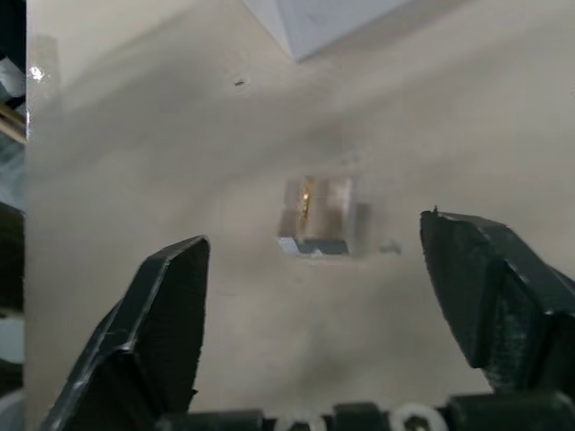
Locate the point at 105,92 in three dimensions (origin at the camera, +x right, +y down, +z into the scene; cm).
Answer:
(-13.8, -9.4, 28.1)

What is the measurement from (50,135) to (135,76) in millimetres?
76

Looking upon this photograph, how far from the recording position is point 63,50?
331 millimetres

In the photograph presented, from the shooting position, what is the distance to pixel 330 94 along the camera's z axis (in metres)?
0.225

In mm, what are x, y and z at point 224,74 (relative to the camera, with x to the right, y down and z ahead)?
(-43, -96, 255)

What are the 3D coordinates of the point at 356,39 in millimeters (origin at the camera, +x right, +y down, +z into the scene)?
(44, -113, 242)

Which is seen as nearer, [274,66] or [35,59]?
[274,66]

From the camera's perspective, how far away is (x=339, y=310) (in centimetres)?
15.1

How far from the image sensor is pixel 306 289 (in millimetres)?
159

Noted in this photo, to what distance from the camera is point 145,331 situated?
0.064 meters

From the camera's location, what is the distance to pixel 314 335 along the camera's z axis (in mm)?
148

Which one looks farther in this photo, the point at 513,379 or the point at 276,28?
the point at 276,28

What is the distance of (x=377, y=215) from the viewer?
172mm

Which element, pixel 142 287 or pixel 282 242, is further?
pixel 282 242

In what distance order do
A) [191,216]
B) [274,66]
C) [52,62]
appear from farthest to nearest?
[52,62], [274,66], [191,216]

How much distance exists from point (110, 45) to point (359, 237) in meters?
0.284

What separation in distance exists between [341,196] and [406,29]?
142mm

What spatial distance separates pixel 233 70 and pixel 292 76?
0.045 m

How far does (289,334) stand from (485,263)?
95 mm

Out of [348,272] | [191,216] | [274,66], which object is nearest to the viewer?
[348,272]

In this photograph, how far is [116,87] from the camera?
28.1 centimetres

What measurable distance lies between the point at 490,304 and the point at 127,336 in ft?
0.215

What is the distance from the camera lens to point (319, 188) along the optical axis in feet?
0.551
